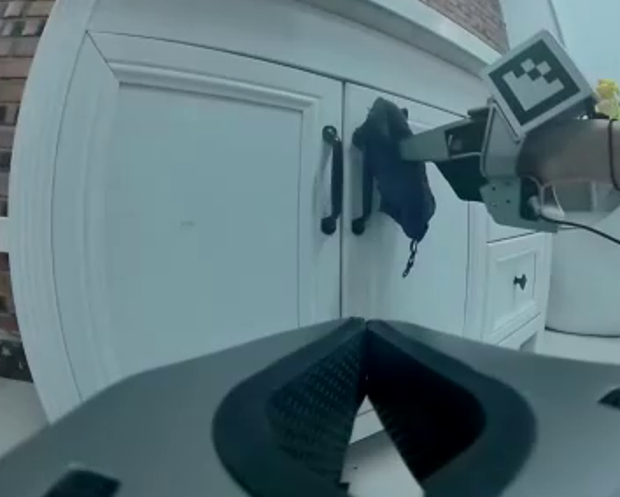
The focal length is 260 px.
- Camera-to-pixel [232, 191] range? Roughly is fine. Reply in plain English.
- 29 cm from the camera.
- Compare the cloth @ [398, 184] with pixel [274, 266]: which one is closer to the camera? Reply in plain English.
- That would be the cloth @ [398, 184].
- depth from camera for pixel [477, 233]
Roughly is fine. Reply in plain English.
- Depth: 43 cm.
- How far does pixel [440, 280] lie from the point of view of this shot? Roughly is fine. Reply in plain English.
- Somewhere near 41 cm.
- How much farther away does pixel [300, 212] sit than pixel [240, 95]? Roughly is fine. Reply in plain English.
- 6 cm more distance.
